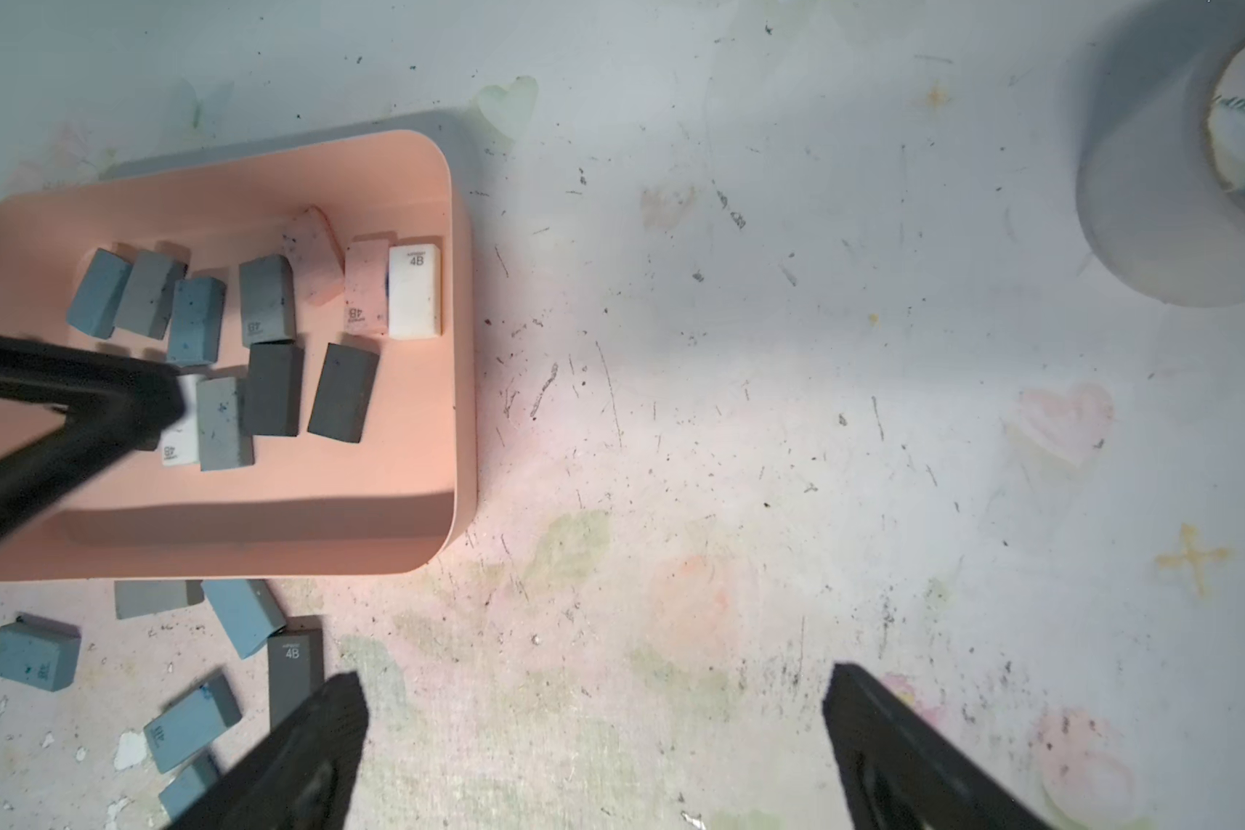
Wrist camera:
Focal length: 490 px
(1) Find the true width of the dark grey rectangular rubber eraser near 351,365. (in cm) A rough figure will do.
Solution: 3
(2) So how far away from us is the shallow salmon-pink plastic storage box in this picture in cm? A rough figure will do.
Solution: 26
